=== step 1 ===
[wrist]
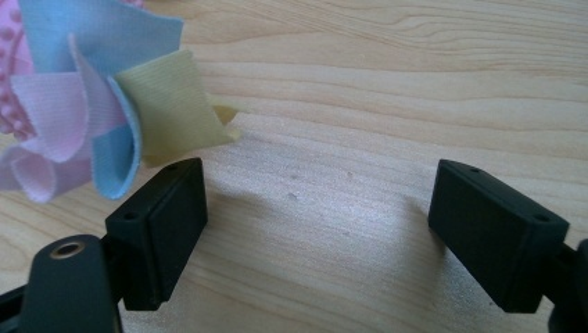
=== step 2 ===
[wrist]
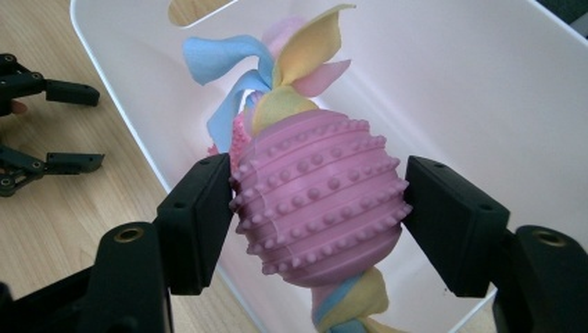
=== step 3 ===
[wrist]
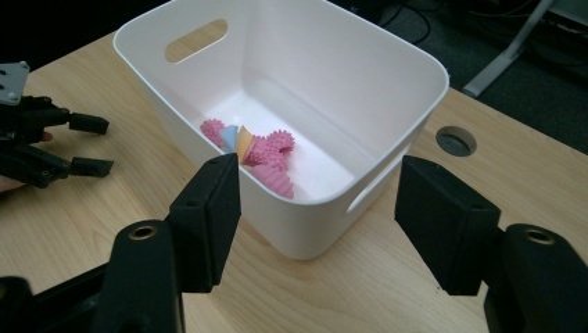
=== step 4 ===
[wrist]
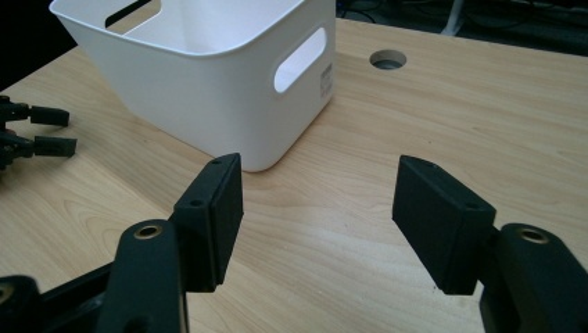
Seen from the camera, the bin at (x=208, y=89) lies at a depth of 22.4 cm.
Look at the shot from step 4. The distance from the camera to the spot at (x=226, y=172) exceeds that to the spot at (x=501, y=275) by 2.3 cm.
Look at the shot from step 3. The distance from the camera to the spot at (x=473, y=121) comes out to 39.9 cm.
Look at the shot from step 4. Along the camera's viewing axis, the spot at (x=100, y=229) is 30.4 cm out.
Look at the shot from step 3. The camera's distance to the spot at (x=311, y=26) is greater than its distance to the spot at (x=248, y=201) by 8.9 cm.
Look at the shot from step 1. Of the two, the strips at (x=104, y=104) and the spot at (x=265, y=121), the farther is the spot at (x=265, y=121).
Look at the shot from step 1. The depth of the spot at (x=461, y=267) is 9.5 cm.
